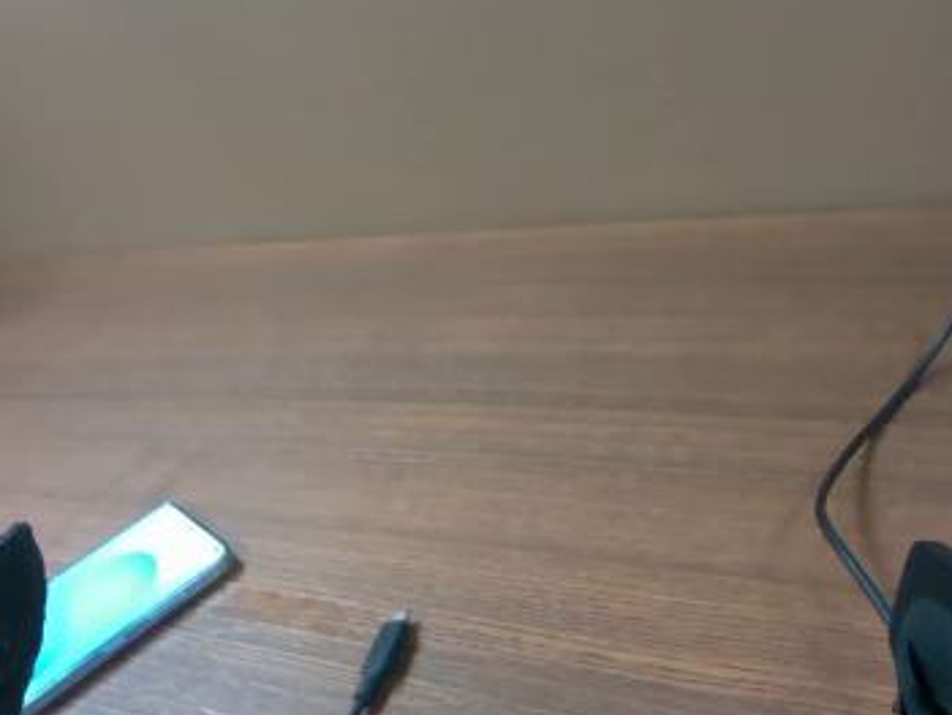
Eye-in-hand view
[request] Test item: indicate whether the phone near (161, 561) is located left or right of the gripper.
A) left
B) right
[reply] A)
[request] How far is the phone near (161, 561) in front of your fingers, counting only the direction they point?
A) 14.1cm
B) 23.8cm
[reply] B)
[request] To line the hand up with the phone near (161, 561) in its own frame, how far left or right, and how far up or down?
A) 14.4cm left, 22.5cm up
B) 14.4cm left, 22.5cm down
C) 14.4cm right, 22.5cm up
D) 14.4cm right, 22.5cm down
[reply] B)
